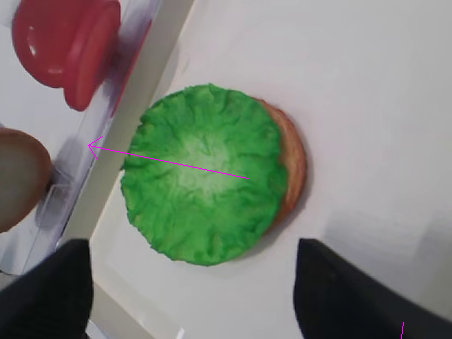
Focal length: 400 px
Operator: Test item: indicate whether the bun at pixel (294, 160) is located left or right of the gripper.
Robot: right
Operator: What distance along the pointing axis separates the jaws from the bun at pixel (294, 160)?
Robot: 4.6 inches
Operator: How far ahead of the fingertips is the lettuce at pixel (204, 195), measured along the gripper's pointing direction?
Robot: 4.1 inches
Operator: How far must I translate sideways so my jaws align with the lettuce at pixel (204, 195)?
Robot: right: 0.3 inches
